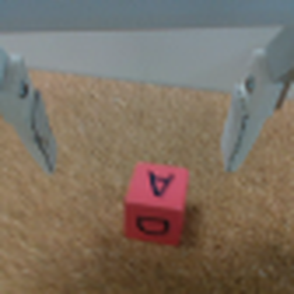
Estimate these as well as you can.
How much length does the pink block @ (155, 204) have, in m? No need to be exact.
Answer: 0.04
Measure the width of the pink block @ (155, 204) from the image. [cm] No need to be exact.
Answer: 3
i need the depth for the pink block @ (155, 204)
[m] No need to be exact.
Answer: 0.21
